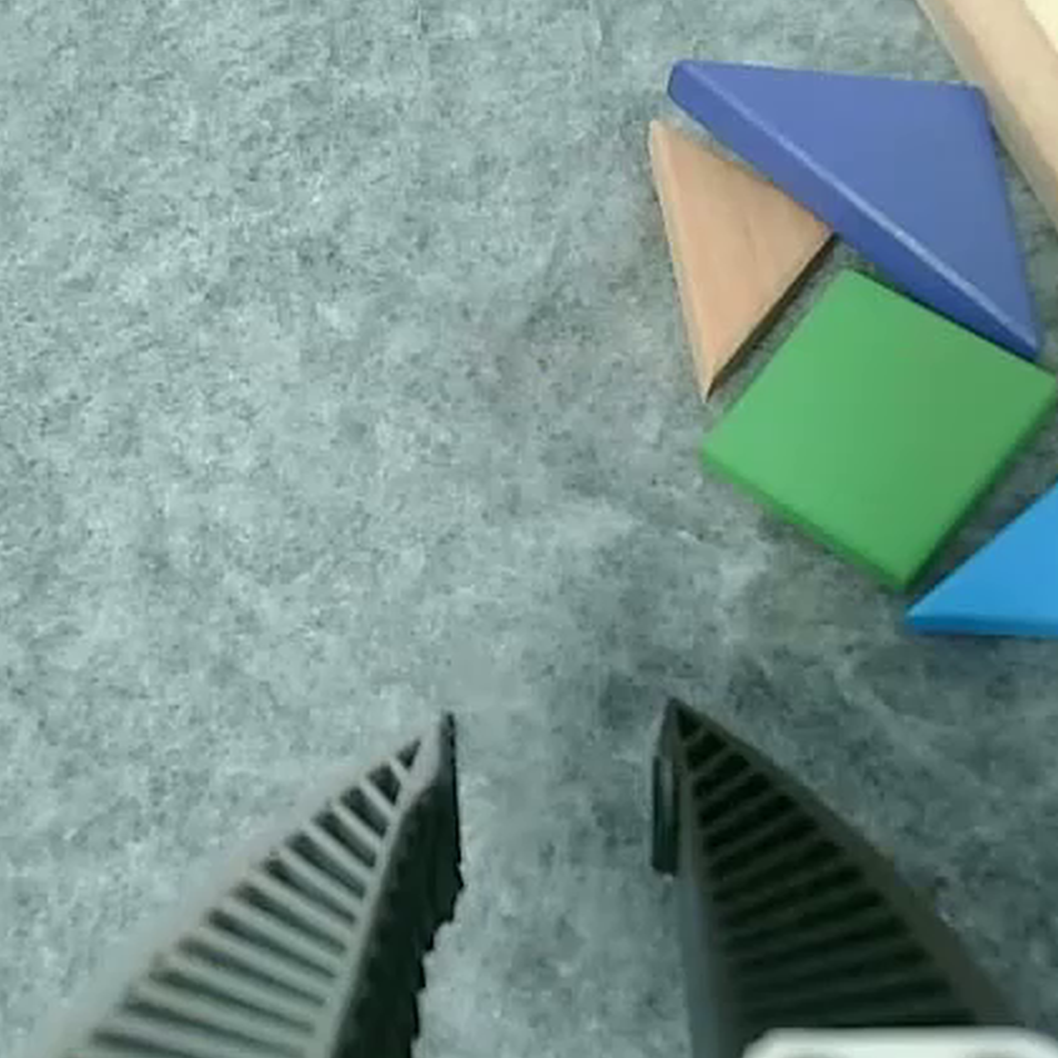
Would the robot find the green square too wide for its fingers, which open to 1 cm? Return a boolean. True
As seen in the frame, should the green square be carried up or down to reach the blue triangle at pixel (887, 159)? Up.
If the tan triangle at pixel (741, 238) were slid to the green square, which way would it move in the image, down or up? Down.
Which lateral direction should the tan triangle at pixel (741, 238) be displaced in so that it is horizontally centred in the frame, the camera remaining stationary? Left.
